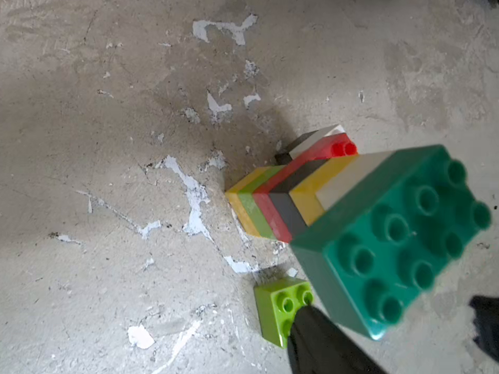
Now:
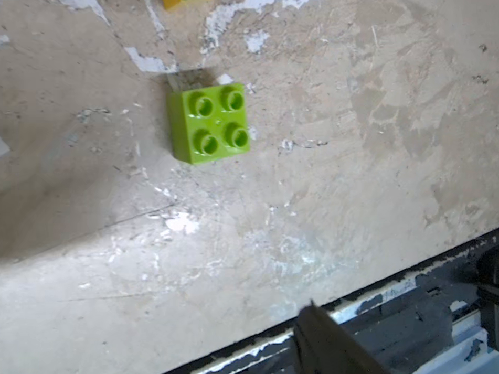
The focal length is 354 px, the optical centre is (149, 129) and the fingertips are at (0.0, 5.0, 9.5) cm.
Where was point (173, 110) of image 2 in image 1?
[259, 301]
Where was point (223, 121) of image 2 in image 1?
[297, 309]
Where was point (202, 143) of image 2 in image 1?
[287, 329]
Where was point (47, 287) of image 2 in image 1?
out of view
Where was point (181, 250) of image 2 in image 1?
out of view
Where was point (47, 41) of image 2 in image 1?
[176, 259]
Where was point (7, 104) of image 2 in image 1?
[152, 307]
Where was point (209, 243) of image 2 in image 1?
out of view
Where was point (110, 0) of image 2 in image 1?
[213, 225]
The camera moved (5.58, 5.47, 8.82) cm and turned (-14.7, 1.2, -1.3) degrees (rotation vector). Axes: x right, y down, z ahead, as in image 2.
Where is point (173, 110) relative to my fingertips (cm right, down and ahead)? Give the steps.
Same point in image 1: (259, 301)
Lens distortion: small, but non-square pixels can throw off triangulation
Estimated depth: about 16.9 cm
Right of the camera = (x - centre x) * depth / focal length = (173 - 149) * 16.9 / 354 = 1.1 cm
Down from the camera = (y - centre y) * depth / focal length = (110 - 129) * 16.9 / 354 = -0.9 cm
From the fingertips = (right, down, depth) - fingertips = (1.1, -0.9, 16.9) - (0.0, 5.0, 9.5) = (1.1, -5.9, 7.4) cm
If I closed now, would that point be between the fingertips? no
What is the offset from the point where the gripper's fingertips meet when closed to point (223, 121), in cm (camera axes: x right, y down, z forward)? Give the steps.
Same point in image 1: (297, 309)
Lens distortion: small, but non-square pixels can throw off triangulation
Estimated depth: about 16.4 cm
Right of the camera = (x - centre x) * depth / focal length = (223 - 149) * 16.4 / 354 = 3.4 cm
Down from the camera = (y - centre y) * depth / focal length = (121 - 129) * 16.4 / 354 = -0.4 cm
From the fingertips = (right, down, depth) - fingertips = (3.4, -0.4, 16.4) - (0.0, 5.0, 9.5) = (3.4, -5.4, 6.9) cm
If I closed now, would that point be between the fingertips? no
